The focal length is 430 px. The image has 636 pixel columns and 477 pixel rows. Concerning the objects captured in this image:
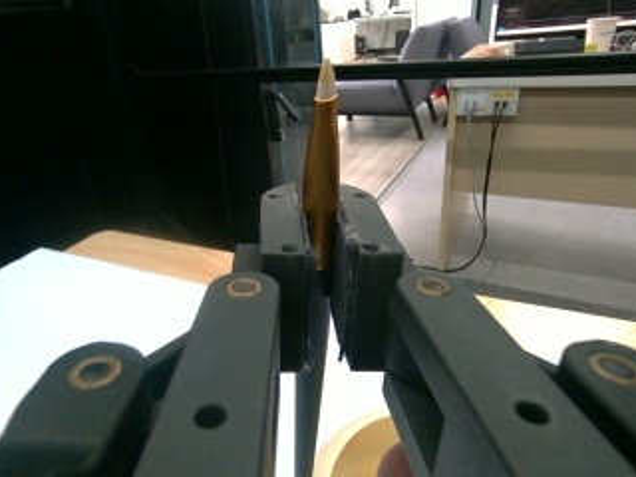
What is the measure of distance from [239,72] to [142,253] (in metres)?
0.81

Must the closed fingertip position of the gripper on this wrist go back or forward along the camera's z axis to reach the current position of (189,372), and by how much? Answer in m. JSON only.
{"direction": "back", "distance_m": 0.058}

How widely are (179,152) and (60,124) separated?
0.39 metres

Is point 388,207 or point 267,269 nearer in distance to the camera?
point 267,269

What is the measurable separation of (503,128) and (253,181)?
0.85m

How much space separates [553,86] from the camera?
1264mm

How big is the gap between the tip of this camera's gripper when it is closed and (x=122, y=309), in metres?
0.40

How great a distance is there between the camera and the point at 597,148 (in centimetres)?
129.3

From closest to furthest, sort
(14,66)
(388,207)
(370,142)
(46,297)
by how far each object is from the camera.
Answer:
(46,297) < (14,66) < (388,207) < (370,142)

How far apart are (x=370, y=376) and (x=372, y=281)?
0.29m

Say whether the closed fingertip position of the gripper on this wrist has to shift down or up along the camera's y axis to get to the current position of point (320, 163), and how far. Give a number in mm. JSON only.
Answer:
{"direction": "up", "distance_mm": 23}

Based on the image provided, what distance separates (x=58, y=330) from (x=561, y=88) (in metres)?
1.37

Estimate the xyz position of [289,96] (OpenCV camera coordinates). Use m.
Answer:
(-0.120, -0.577, 1.747)

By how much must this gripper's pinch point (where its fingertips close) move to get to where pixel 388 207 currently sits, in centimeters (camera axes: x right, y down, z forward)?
(36.1, -16.7, 217.6)

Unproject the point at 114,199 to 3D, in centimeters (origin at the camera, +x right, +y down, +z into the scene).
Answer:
(-75.0, -14.3, 153.7)

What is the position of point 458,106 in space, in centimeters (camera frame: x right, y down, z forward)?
(43.8, -41.7, 139.0)

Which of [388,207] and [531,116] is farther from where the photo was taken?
[388,207]

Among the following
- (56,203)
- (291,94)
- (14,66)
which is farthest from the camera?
(291,94)

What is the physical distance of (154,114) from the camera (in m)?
1.47

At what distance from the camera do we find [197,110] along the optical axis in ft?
4.62

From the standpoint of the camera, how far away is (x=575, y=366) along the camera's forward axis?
0.200ft

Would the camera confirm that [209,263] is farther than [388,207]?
No

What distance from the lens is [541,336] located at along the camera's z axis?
0.40 meters

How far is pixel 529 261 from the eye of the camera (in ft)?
5.67

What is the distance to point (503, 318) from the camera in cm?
42.5

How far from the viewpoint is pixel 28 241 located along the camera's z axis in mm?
1275

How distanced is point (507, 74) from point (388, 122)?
9.926 feet
